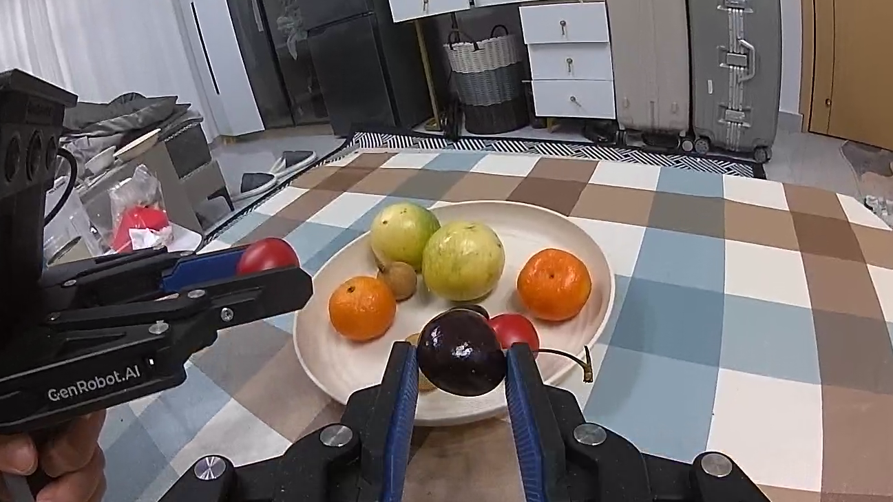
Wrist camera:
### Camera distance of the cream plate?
263 millimetres

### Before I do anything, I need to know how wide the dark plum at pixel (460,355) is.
25 millimetres

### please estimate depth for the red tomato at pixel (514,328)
225 millimetres

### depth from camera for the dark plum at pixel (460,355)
122 millimetres

